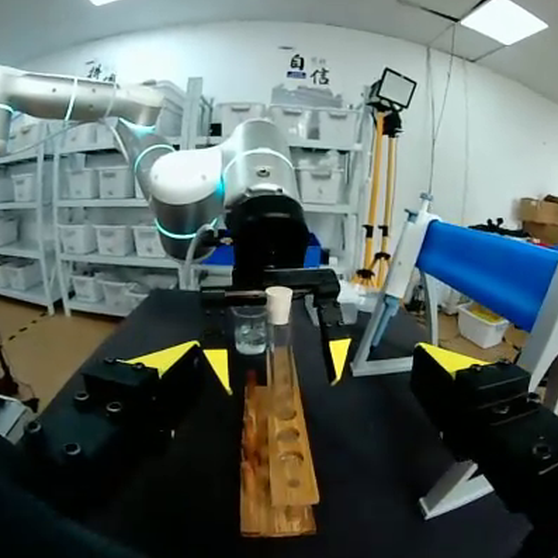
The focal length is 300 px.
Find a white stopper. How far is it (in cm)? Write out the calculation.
Location: (280, 297)
Opposite edges: (279, 287), (279, 323)
Span in pixels = 323 - 287 = 36 px
True span ≈ 2.9 cm
Depth = focal length × true span / span in pixels = 300 × 2.9 / 36 = 24.2 cm
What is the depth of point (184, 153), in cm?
38.1
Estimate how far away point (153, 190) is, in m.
0.35
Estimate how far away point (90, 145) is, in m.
1.66
